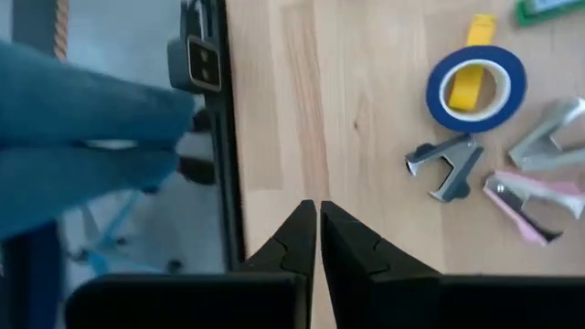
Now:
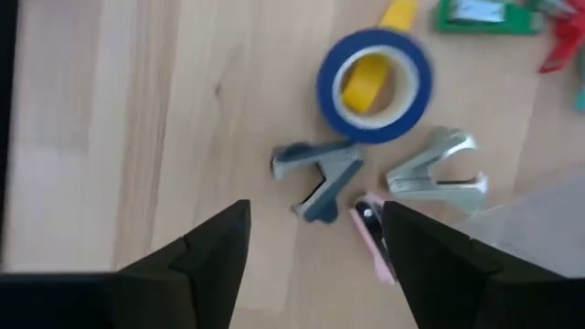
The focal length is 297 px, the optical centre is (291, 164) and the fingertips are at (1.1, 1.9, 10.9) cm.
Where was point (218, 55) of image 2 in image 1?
[350, 103]
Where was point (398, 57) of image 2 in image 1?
[486, 63]
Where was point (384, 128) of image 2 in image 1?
[492, 116]
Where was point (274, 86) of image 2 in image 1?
[395, 111]
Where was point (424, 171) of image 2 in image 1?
[548, 141]
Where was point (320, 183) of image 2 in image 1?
[450, 171]
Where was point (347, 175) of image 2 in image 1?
[472, 160]
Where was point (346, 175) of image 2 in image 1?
[471, 160]
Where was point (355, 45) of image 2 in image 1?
[449, 65]
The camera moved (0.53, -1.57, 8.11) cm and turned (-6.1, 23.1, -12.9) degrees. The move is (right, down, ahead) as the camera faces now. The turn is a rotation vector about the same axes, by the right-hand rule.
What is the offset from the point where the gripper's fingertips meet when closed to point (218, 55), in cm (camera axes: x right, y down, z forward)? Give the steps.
Same point in image 1: (350, 103)
Lens distortion: small
With the camera's turn undone = (350, 103) rotated by (6.1, -23.1, 12.9) degrees = (246, 71)
Parallax in x = 246 - 218 = 28 px
Pixels from centre = 246 - 291 = -45 px
Depth = (focal length * move right - pixels from centre * move ahead) / parallax = (297 * 0.53 - (-45) * 8.11) / 28 = (157.41 - (-364.95)) / 28 = 522.36 / 28 = 18.7 cm
Right of the camera = (x - centre x) * depth / focal length = (218 - 291) * 18.7 / 297 = -4.6 cm
Down from the camera = (y - centre y) * depth / focal length = (55 - 164) * 18.7 / 297 = -6.9 cm
From the fingertips = (right, down, depth) - fingertips = (-4.6, -6.9, 18.7) - (1.1, 1.9, 10.9) = (-5.7, -8.8, 7.8) cm
Would closing now pinch that exact spot? no
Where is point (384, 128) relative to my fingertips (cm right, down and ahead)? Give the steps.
Same point in image 1: (492, 116)
Lens distortion: small
With the camera's turn undone = (492, 116) rotated by (6.1, -23.1, 12.9) degrees = (359, 121)
Parallax in x = 359 - 384 = -25 px
Pixels from centre = 359 - 291 = 68 px
Depth = (focal length * move right - pixels from centre * move ahead) / parallax = (297 * 0.53 - 68 * 8.11) / (-25) = (157.41 - 551.48) / (-25) = -394.07 / (-25) = 15.8 cm
Right of the camera = (x - centre x) * depth / focal length = (384 - 291) * 15.8 / 297 = 4.9 cm
Down from the camera = (y - centre y) * depth / focal length = (128 - 164) * 15.8 / 297 = -1.9 cm
From the fingertips = (right, down, depth) - fingertips = (4.9, -1.9, 15.8) - (1.1, 1.9, 10.9) = (3.8, -3.8, 4.9) cm
Would closing now pinch that exact spot? no
